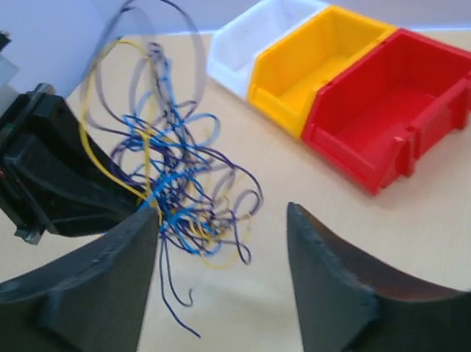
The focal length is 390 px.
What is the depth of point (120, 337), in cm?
10.2
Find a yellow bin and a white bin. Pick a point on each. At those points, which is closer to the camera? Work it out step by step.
Yellow bin: at (303, 62), depth ≈ 56.0 cm
White bin: at (284, 11), depth ≈ 64.0 cm
Comparison: 56.0 < 64.0
Closer to the camera: yellow bin
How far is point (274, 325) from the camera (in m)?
0.373
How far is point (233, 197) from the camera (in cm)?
49.0
